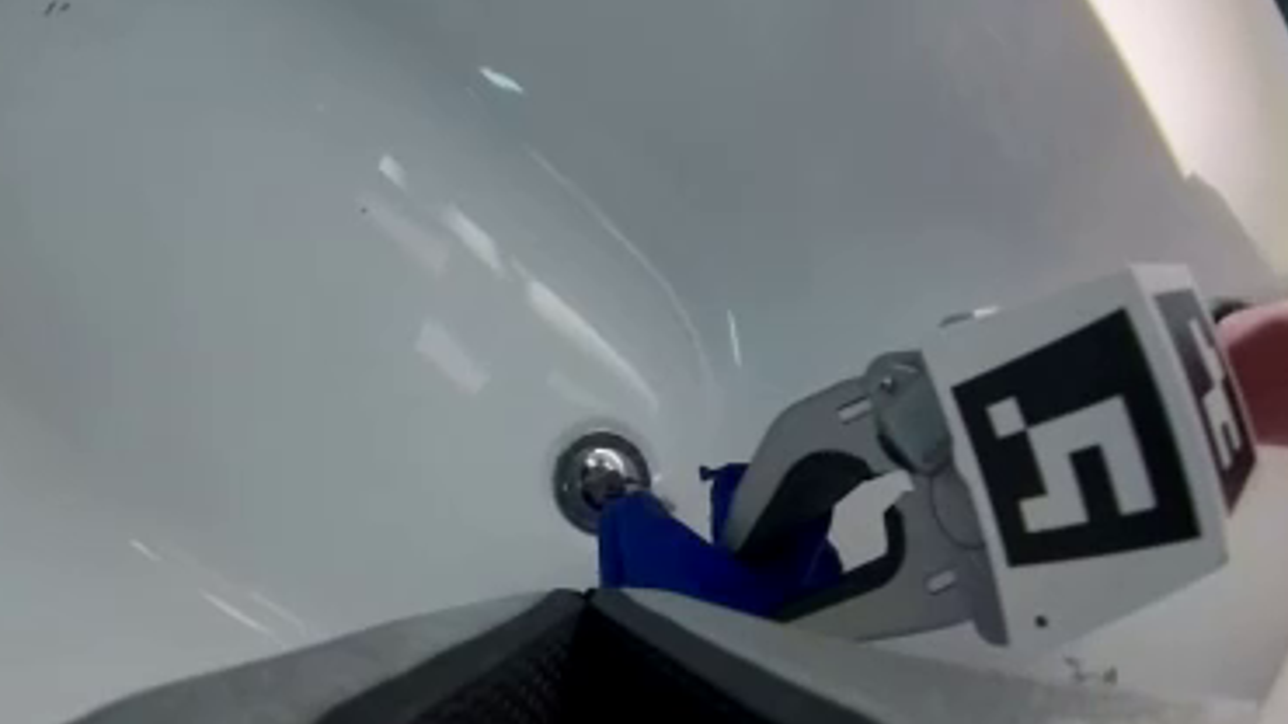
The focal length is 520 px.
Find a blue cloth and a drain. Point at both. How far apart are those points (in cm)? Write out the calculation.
Blue cloth: at (645, 548), depth ≈ 22.0 cm
Drain: at (600, 464), depth ≈ 33.7 cm
Offset in the image plane ≈ 2.0 cm
Depth offset = 33.7 - 22.0 = 11.7 cm
Distance = √(offset in the image plane² + depth offset²) = √(2.0² + 11.7²) = 11.9 cm
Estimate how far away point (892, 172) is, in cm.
28.7
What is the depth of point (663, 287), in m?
0.375
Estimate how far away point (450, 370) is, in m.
0.317
